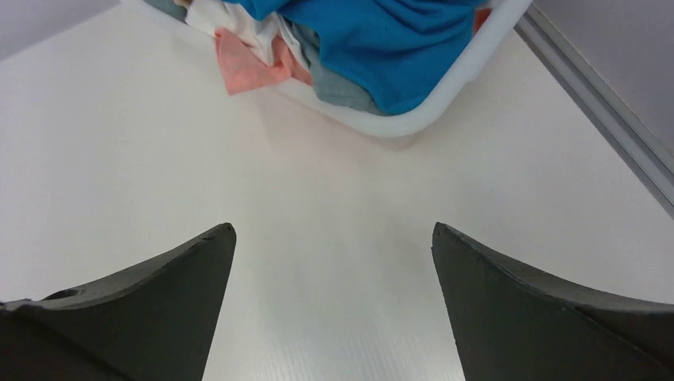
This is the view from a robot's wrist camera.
How far left or right of the fingertips is the blue cloth at (x=394, y=41)? Measure in cm.
Around 4.0 cm right.
Teleop check — nudging the hand 8.9 cm forward, would it still be short of the blue cloth at (x=394, y=41)? True or false?
True.
